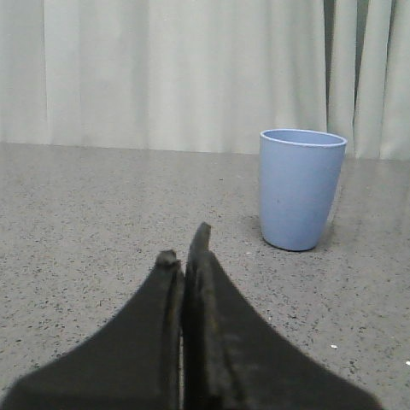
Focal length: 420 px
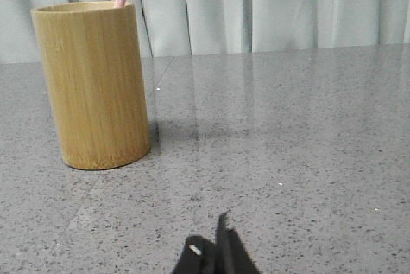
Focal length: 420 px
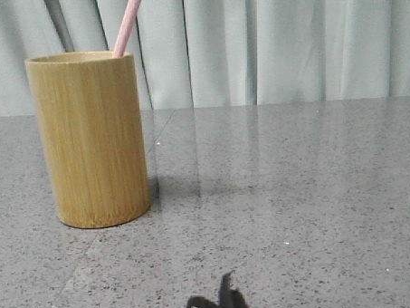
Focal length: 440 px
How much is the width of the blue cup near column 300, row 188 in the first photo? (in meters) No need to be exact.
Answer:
About 0.07 m.
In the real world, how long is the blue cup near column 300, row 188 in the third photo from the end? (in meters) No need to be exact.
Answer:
About 0.12 m.
